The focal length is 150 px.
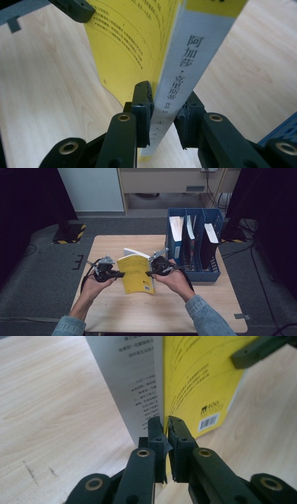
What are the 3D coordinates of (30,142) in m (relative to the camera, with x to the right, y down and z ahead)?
(-0.180, 0.090, 0.231)

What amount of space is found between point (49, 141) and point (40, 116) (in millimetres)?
45

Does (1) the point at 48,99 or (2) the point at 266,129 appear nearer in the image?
(2) the point at 266,129

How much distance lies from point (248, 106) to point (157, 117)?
0.699 ft

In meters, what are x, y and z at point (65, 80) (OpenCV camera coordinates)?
(-0.148, -0.005, 0.271)

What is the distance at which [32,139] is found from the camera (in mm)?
233

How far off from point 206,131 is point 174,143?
16.7 centimetres

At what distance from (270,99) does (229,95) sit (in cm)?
6.3

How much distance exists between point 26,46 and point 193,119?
1.205 ft

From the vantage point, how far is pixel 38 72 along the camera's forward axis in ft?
0.92

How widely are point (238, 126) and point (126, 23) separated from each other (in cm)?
21.3

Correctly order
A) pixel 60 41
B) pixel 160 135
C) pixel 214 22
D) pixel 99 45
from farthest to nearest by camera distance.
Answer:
pixel 60 41
pixel 99 45
pixel 160 135
pixel 214 22

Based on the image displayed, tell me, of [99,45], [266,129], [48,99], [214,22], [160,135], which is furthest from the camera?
[48,99]

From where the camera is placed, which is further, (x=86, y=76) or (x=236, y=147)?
(x=86, y=76)

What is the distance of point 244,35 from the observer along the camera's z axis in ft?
0.95

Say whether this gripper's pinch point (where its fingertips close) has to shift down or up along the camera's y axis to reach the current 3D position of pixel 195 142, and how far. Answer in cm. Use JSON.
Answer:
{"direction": "down", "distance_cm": 2.4}

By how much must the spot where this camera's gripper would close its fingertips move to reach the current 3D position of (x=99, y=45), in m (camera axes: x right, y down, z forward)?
(-0.067, -0.053, 0.070)

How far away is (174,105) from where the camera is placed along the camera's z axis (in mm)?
76

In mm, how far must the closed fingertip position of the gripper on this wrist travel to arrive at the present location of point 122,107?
145

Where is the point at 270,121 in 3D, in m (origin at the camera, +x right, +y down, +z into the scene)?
(0.181, 0.056, 0.224)

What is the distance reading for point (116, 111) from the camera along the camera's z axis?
243 millimetres

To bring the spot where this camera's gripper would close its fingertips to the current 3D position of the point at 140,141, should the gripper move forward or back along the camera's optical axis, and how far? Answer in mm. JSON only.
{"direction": "back", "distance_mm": 36}

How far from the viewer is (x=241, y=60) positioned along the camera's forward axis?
0.879 feet

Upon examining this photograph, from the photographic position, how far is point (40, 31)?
1.056 ft

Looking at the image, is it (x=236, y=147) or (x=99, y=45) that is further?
(x=99, y=45)

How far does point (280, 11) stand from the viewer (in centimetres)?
30.7

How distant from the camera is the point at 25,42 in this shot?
0.31 metres
